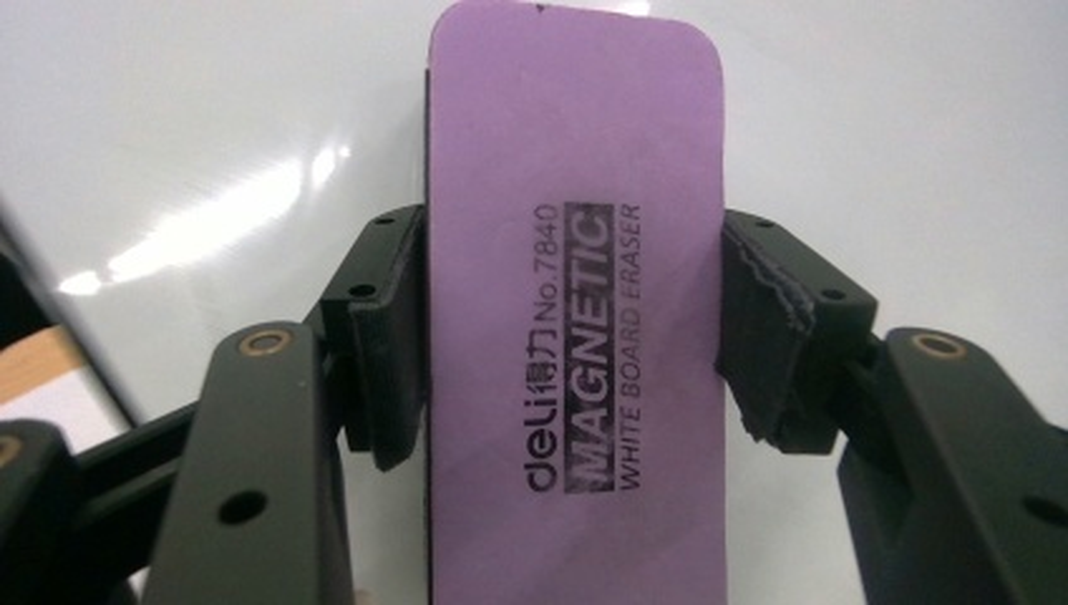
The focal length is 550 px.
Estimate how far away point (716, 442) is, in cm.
10.6
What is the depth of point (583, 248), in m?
0.101
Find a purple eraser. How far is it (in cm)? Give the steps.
Location: (575, 144)
Opposite edges: (432, 304), (719, 302)
Span in pixels = √((719 - 432)² + (304 - 302)²) = 287 px
Physical span ≈ 5.4 cm
Distance from the camera = focal length · physical span / span in pixels = 550 · 5.4 / 287 = 10.3 cm
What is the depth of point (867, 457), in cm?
7.5
